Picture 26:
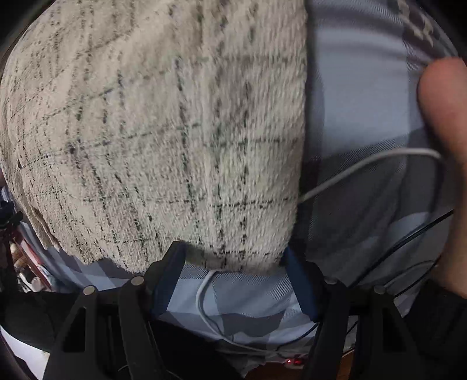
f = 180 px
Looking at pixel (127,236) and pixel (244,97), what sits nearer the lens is pixel (244,97).
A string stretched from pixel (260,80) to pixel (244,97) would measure 1.2 cm.
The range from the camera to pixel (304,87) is 7.3 cm.
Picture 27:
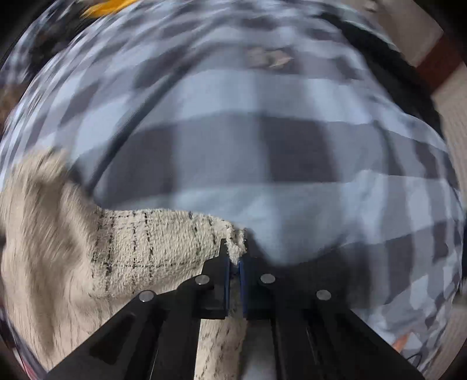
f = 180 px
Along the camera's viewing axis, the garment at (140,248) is 11.3 cm out.
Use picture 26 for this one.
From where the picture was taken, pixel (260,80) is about 7.3 cm away.
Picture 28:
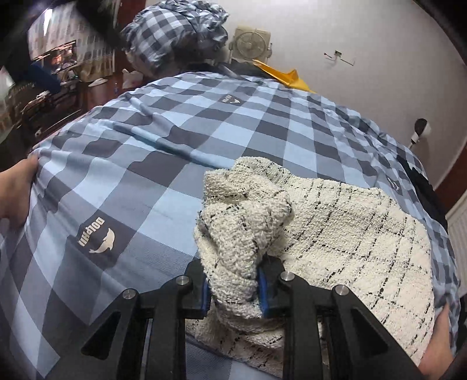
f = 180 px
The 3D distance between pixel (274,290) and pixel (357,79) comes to 234.7 cm.
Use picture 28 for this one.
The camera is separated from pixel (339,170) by 38.3 cm.
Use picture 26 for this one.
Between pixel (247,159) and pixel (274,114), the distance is 2.7 cm.
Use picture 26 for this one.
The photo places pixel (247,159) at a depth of 8.9 cm.
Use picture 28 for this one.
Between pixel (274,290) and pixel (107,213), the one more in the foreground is pixel (274,290).
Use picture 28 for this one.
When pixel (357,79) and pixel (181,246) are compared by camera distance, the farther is pixel (357,79).
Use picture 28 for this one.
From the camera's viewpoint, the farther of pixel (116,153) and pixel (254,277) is pixel (116,153).
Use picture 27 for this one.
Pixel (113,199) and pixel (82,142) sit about 10.7 cm from each other.
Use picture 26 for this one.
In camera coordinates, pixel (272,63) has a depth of 6.9 cm.
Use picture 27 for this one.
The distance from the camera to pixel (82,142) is 16.3 cm.
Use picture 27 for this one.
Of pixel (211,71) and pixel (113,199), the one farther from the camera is pixel (211,71).
